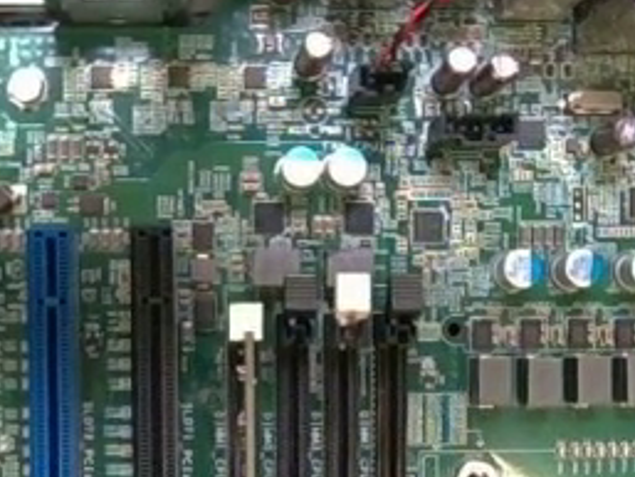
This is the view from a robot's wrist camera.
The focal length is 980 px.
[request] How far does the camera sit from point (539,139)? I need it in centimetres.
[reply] approximately 21.8 centimetres
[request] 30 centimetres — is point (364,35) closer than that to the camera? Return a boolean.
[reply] true
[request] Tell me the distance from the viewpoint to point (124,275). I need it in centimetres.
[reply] approximately 20.3 centimetres
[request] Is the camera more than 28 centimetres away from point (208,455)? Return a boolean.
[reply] false
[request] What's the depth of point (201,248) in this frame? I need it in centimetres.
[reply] approximately 20.6 centimetres
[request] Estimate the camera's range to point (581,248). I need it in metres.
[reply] approximately 0.209 metres
